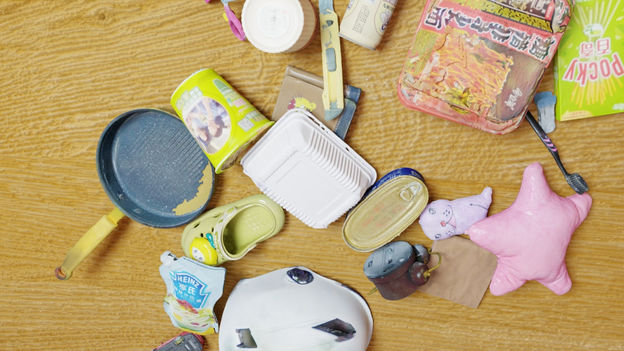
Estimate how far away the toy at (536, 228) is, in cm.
62.6
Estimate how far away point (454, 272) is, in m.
0.689
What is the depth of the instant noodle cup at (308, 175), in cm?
64.4
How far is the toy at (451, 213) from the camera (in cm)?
66.0
